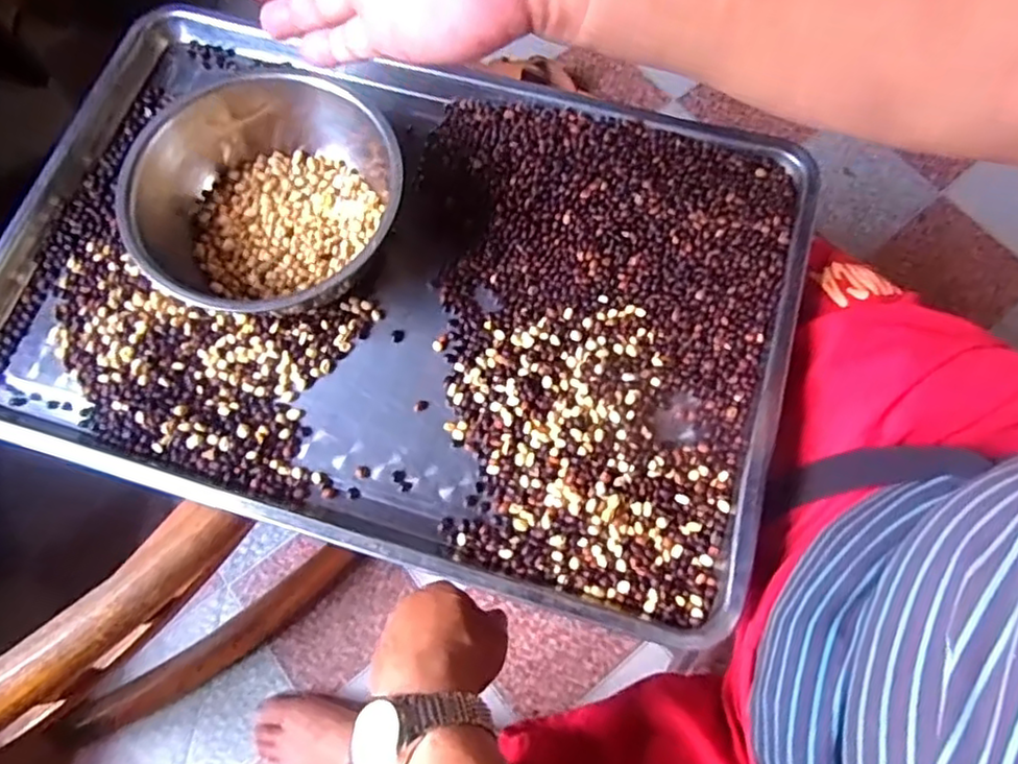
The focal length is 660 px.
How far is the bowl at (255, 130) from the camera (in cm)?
48.6
